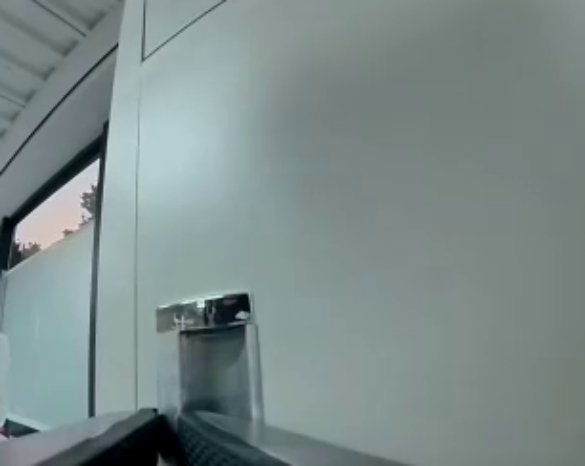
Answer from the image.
Prompt: I want the one farther from the camera, the point at <115, 134> or the point at <343, 367>. Reply in plain English.
Response: Of the point at <115, 134> and the point at <343, 367>, the more distant from the viewpoint is the point at <115, 134>.

Prompt: What's farther from the viewpoint: the point at <257, 434> or the point at <211, 235>? Reply in plain English.
Response: Between the point at <257, 434> and the point at <211, 235>, the more distant from the lens is the point at <211, 235>.

Prompt: What's the range from the camera to the point at <27, 21>? Reply in plain English.
Response: Looking through the camera, the point at <27, 21> is about 94.2 centimetres away.

Prompt: Depth reading at the point at <201, 58>? Reply in plain English.
Response: The picture puts the point at <201, 58> at a depth of 14.6 centimetres.

Prompt: dist the point at <343, 367> to the point at <201, 58>? Reply in plain English.
Response: Measured in 3D, the distance from the point at <343, 367> to the point at <201, 58> is 16.1 centimetres.

Prompt: Has the point at <33, 211> got more than 400 centimetres of space between it and the camera?
Response: No.

